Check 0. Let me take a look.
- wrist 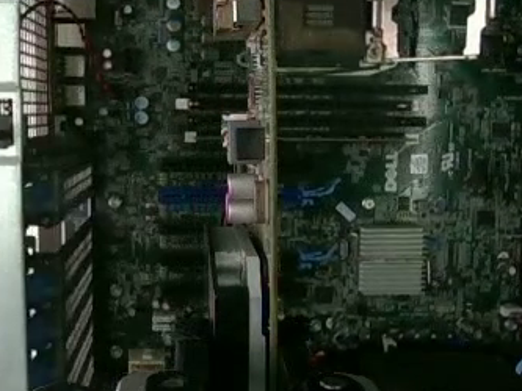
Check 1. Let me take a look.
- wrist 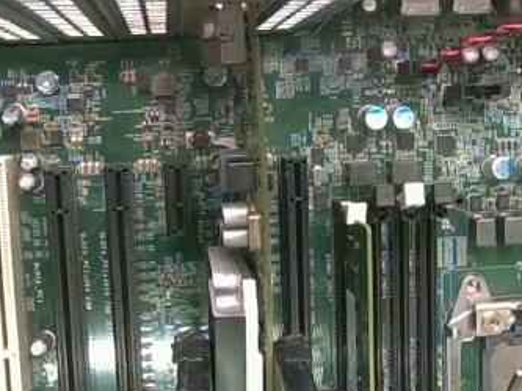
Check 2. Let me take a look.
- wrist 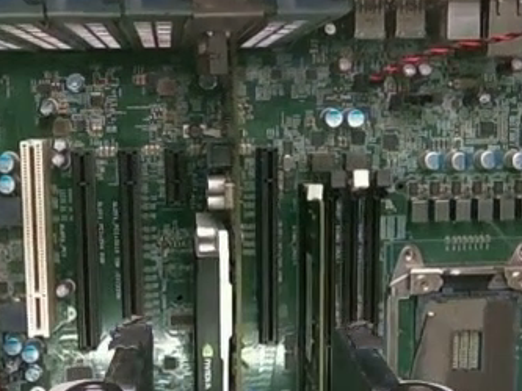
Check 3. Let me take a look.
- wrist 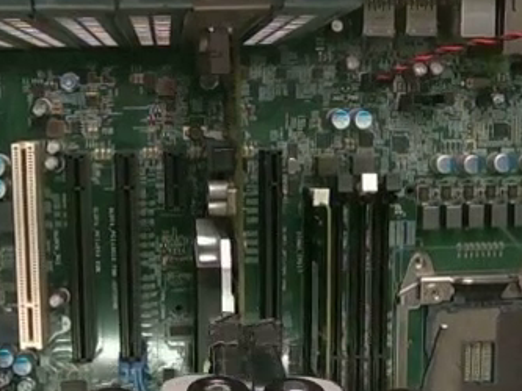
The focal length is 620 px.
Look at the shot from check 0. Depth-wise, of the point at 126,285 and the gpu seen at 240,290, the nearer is the gpu seen at 240,290.
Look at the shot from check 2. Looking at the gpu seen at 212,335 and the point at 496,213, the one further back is the point at 496,213.
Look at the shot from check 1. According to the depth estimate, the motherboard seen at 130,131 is 21.4 centimeters from the camera.
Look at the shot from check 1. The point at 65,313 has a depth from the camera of 21.8 centimeters.
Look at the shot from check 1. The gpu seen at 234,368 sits 14.7 centimeters from the camera.
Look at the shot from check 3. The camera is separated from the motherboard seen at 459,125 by 27.9 centimeters.
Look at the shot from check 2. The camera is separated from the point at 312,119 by 28.2 centimeters.
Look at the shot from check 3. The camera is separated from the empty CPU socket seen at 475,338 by 29.2 centimeters.
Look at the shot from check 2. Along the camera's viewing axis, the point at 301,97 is 28.0 centimeters out.
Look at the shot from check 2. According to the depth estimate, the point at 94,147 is 26.9 centimeters from the camera.
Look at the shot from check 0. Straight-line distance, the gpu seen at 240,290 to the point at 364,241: 28.1 centimeters.
